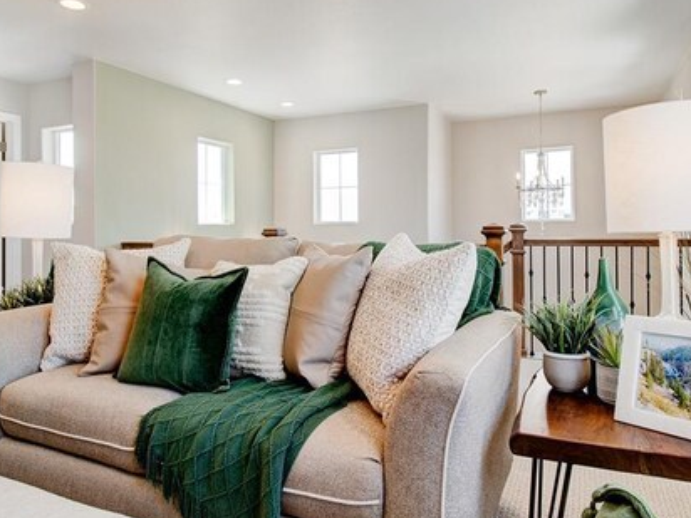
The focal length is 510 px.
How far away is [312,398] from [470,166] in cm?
586

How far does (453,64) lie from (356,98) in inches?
55.7

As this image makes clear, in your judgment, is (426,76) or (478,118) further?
(478,118)

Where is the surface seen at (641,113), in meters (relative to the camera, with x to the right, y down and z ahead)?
(0.74, -0.37, 1.25)

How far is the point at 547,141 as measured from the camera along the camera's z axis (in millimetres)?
6423

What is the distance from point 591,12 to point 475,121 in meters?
3.48

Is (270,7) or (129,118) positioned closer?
(270,7)

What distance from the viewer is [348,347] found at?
1.71 meters

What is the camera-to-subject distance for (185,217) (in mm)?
5183

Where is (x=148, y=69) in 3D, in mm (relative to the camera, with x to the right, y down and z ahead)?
(-1762, -1703, 4440)

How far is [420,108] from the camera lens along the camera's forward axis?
577 cm

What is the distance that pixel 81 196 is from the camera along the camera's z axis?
4237 mm

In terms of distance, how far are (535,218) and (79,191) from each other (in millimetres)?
5251

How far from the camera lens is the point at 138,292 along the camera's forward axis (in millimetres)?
1990

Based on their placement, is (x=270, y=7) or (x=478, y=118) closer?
(x=270, y=7)

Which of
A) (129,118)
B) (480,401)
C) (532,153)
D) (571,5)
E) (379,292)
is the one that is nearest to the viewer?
(480,401)

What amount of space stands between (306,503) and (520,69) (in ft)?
14.0

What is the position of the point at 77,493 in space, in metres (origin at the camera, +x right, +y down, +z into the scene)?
(-0.85, 0.74, 1.66)

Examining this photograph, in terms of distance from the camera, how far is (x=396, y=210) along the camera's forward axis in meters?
5.98

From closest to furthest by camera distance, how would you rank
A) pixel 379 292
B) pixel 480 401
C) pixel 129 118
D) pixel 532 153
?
pixel 480 401 → pixel 379 292 → pixel 129 118 → pixel 532 153

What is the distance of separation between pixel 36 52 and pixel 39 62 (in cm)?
28

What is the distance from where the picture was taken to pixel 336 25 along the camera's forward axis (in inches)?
137

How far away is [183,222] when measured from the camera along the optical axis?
5163 millimetres
